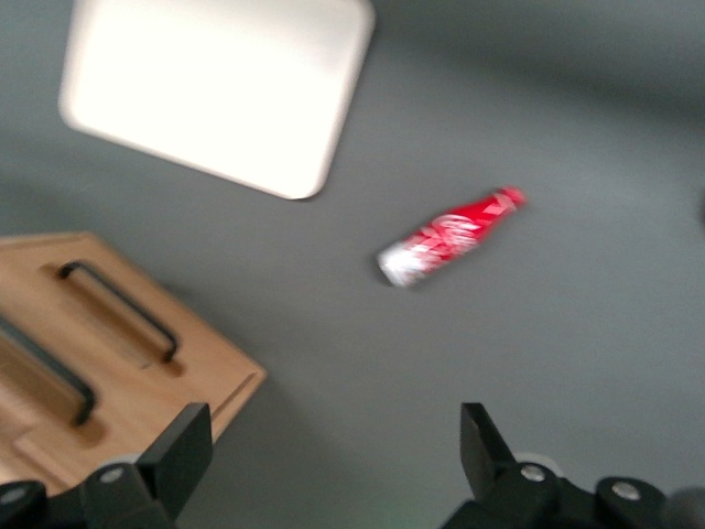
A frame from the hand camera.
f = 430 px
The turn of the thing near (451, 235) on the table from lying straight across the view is 33 degrees.
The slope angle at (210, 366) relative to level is 89 degrees.
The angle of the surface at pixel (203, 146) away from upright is 89 degrees.
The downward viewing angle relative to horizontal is 79 degrees.
